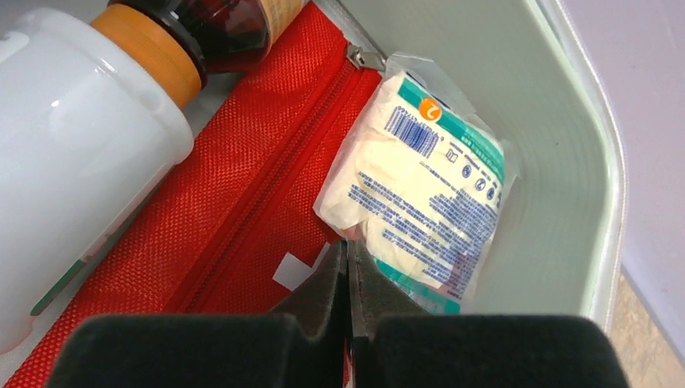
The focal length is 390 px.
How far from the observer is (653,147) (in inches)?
11.20

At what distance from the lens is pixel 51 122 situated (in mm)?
78

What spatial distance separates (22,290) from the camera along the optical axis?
0.077 m

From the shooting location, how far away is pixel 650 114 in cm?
26.5

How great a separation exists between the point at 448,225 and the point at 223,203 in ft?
0.296

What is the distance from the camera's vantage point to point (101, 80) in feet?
0.273

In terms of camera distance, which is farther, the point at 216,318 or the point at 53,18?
the point at 53,18

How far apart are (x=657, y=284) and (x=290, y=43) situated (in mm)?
489

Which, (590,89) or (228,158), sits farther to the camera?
(590,89)

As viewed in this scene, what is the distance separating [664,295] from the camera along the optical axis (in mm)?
427

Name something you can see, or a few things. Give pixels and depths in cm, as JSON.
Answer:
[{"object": "blue-printed gauze packet", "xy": [421, 181], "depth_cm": 15.4}, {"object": "red zip pouch", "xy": [234, 209], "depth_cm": 12.3}, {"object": "brown bottle", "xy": [207, 13], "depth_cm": 10.2}, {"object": "white bottle", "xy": [56, 138], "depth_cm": 7.8}]

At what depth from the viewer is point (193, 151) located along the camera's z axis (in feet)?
0.408

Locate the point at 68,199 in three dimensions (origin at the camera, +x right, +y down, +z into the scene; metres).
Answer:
(-0.056, 0.001, 0.080)

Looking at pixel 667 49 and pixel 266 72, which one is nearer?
pixel 266 72

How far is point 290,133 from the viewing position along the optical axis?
0.446 ft

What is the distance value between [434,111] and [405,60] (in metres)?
0.029

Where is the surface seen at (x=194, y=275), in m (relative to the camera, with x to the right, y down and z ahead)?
(-0.044, 0.024, 0.114)
